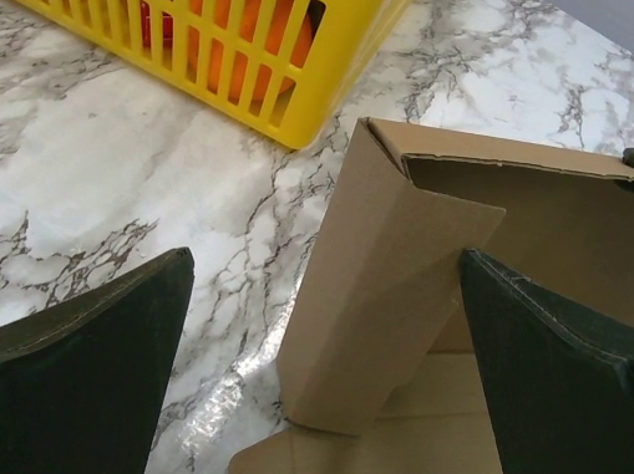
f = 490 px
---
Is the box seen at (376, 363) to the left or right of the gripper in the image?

right

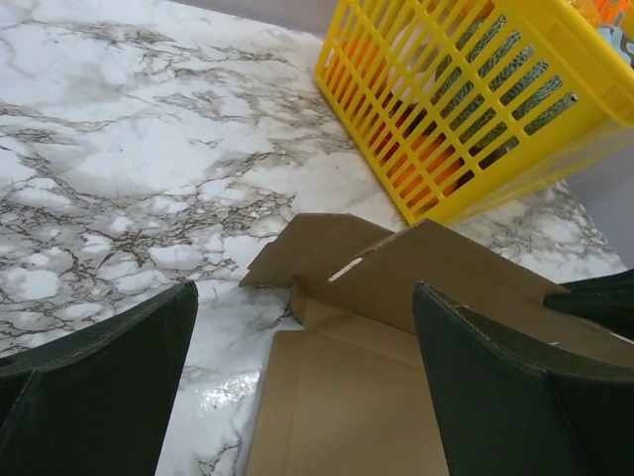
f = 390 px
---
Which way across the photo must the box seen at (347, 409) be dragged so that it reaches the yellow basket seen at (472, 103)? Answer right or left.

right

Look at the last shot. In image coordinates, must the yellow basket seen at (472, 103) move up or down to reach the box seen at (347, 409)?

down

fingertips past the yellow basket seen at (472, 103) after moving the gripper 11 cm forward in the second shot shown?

no

